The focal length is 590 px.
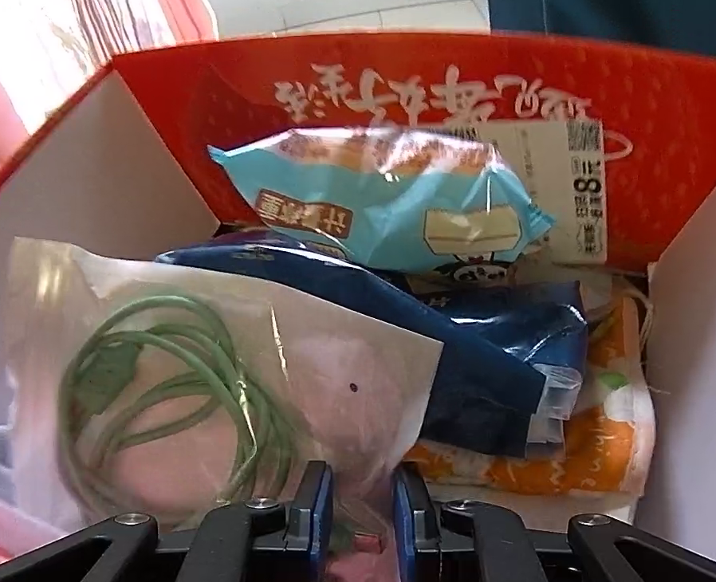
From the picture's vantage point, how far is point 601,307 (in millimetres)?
241

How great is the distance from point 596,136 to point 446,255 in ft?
0.290

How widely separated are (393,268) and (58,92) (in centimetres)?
63.9

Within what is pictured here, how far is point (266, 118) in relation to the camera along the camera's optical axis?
26.9 centimetres

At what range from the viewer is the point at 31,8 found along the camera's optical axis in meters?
0.573

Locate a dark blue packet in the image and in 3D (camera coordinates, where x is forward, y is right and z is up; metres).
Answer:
(470, 372), at (0.147, 0.028, -0.020)

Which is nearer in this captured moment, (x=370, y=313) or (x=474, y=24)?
(x=370, y=313)

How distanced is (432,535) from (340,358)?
0.188 feet

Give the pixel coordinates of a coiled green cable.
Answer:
(183, 388)

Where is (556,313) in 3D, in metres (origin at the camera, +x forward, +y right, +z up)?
(0.169, 0.058, -0.006)

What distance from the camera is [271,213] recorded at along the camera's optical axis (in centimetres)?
20.9

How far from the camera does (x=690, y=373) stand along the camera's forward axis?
0.619 feet

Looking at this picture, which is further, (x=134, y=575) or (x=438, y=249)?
(x=438, y=249)

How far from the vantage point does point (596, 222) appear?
24.9 centimetres

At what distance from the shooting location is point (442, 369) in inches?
5.73

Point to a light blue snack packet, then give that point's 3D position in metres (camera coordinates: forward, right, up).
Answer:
[391, 197], at (0.201, 0.011, 0.032)

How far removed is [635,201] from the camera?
0.765 ft

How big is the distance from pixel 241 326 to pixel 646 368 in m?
0.167

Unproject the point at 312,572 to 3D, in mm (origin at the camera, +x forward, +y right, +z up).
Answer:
(88, -7, -45)

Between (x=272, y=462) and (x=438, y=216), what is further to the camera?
(x=438, y=216)

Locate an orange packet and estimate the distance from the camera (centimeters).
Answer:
(590, 460), 15.2 centimeters
